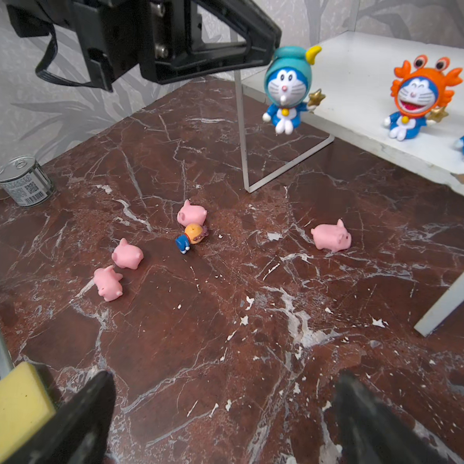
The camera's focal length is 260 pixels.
To get to the teal-hooded blue cartoon figurine near (287, 90), what vertical direction in the photo does the tiny orange-headed figurine near (191, 237) need to move in?
=> Up.
Which horizontal direction in the frame leads the tiny orange-headed figurine near (191, 237) to the teal-hooded blue cartoon figurine near (287, 90)?
=> Right.
Toward the tiny orange-headed figurine near (191, 237): does the teal-hooded blue cartoon figurine near (287, 90) go closer to the camera or farther from the camera?
=> Farther.
